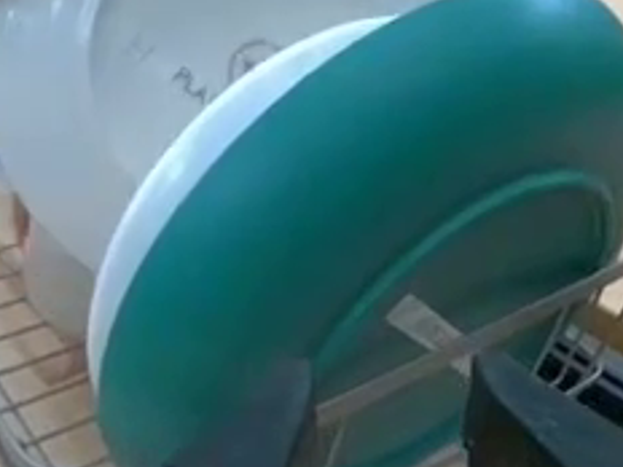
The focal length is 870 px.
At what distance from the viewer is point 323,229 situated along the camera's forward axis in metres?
0.24

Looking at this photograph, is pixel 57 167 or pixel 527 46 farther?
pixel 57 167

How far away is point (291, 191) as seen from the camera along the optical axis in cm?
23.9

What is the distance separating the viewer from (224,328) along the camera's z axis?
9.90 inches

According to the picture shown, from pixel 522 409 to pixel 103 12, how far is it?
27.1 cm

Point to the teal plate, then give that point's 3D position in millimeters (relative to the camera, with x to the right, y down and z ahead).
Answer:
[363, 293], at (16, 18, 259)

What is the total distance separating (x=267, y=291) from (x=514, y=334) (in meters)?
0.14

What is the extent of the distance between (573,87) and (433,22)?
0.179 ft

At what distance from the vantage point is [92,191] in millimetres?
336

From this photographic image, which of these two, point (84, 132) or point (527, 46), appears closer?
point (527, 46)

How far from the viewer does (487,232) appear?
27.7cm

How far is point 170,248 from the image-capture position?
24.5cm

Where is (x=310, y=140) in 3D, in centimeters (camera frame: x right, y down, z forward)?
(0.0, -2.5, 23.8)

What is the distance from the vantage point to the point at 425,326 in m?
0.29

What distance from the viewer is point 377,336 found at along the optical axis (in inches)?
10.84

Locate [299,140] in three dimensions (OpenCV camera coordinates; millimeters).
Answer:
(-3, -25, 238)

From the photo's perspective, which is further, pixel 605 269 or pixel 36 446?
pixel 36 446

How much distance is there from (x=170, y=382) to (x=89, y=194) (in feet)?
0.35
